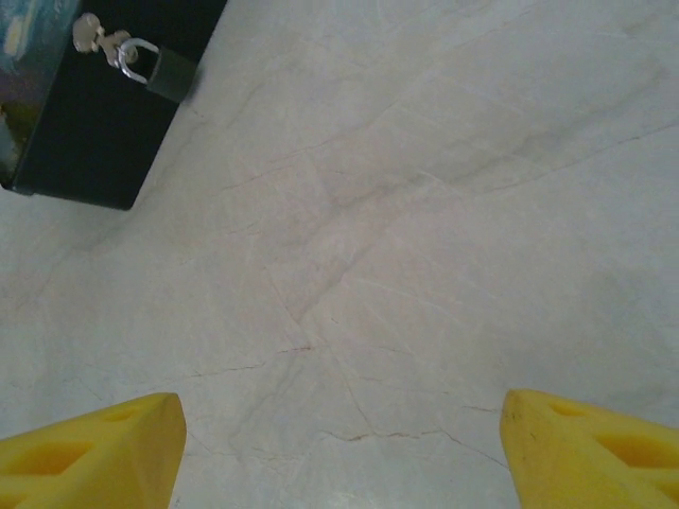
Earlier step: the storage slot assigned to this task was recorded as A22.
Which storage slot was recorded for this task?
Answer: Slot A22
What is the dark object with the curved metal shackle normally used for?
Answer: It is used to lock things shut so they can't be opened without a key.
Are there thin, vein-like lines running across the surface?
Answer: Yes, thin lines run across the surface.
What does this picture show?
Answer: Two yellow gripper fingers are over a pale marble-like surface, with a black box, a padlock and keys at the top left.
how far the point at <93, 37> from the padlock at <161, 71>
I need it in cm.
Answer: 4.3 centimeters
